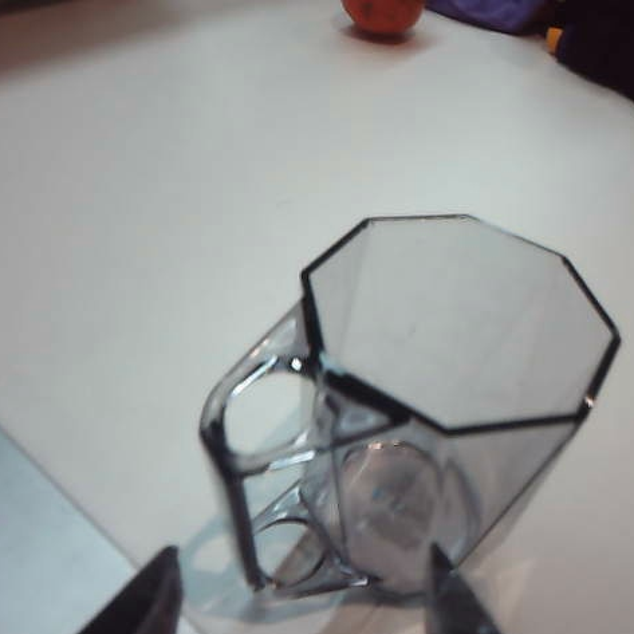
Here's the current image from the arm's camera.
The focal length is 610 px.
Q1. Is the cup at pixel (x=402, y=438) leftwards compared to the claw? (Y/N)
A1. N.

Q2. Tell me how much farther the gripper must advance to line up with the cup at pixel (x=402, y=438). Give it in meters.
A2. 0.040

